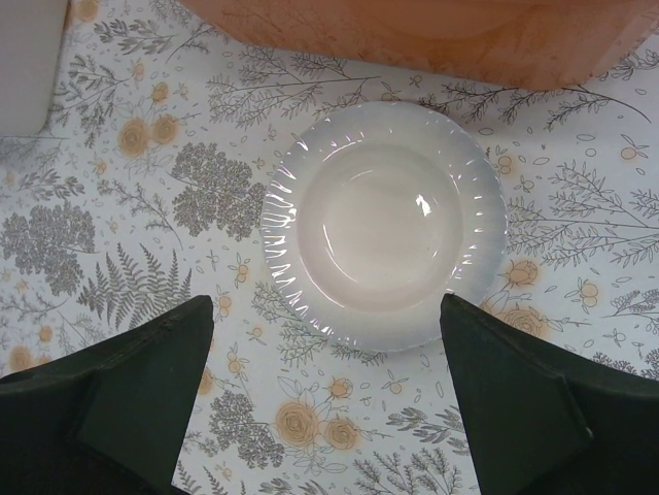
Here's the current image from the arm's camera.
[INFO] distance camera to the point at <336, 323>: 309 mm
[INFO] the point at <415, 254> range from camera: 312 mm
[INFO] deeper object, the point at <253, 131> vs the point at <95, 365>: The point at <253, 131>
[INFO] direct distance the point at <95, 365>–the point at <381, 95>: 304 mm
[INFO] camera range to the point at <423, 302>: 291 mm
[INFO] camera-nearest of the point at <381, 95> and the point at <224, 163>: The point at <381, 95>
